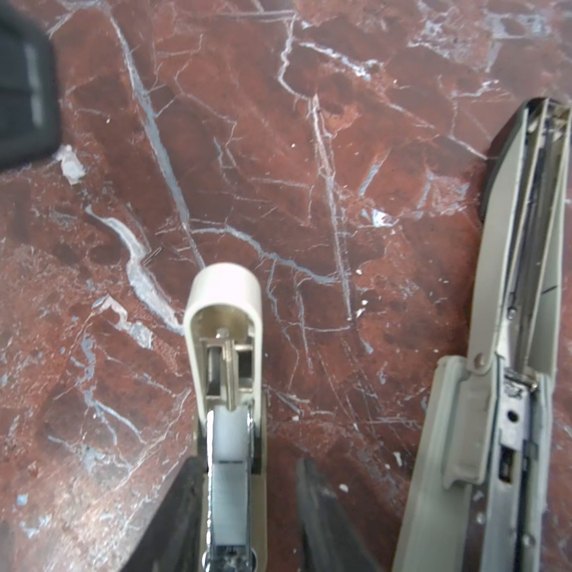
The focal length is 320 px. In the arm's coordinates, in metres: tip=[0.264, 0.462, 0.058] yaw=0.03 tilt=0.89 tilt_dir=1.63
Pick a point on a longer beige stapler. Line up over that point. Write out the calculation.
Longer beige stapler: at (517, 322)
Going straight down, the gripper lands at: (244, 467)
Gap right in the picture: about 0.109 m
Gap up in the picture: about 0.048 m
Picture right, in the arm's axes = (cos(yaw), sin(yaw)) = (cos(0.03), sin(0.03)) = (1.000, 0.030)
Picture up, in the arm's axes = (-sin(yaw), cos(yaw)) = (-0.030, 1.000)
Move = gap right * picture right + gap up * picture up = 0.109 * (1.000, 0.030) + 0.048 * (-0.030, 1.000) = (0.108, 0.051) m
Target = tip + move = (0.264, 0.462) + (0.108, 0.051) = (0.372, 0.513) m
Length of the move = sqrt(0.108^2 + 0.051^2) = 0.119 m
Lined up before moving (within 0.02 m)? 0.119 >= 0.02, so no
